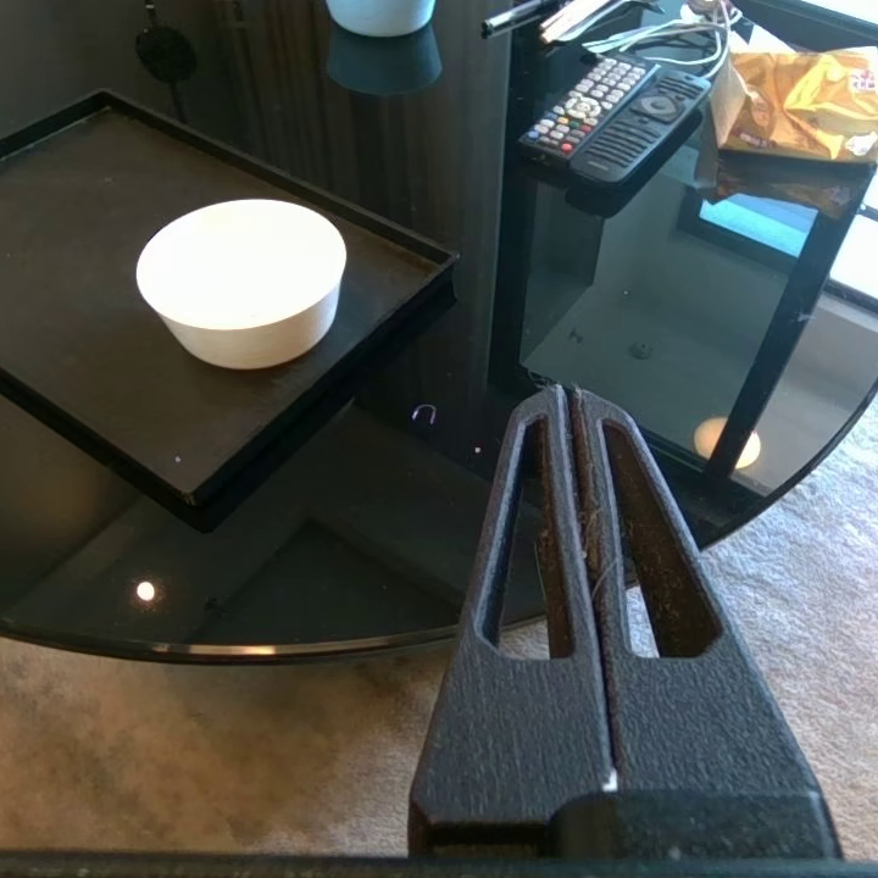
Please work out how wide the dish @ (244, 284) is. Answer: 11.4 centimeters
